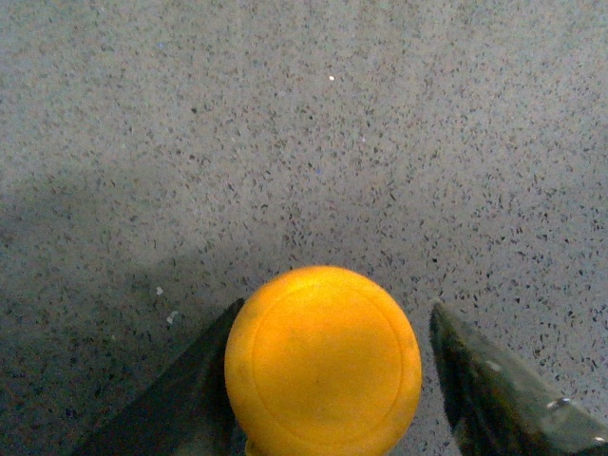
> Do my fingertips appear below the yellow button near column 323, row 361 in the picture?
no
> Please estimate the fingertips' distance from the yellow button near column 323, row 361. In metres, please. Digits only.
0.029
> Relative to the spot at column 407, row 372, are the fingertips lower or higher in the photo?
higher
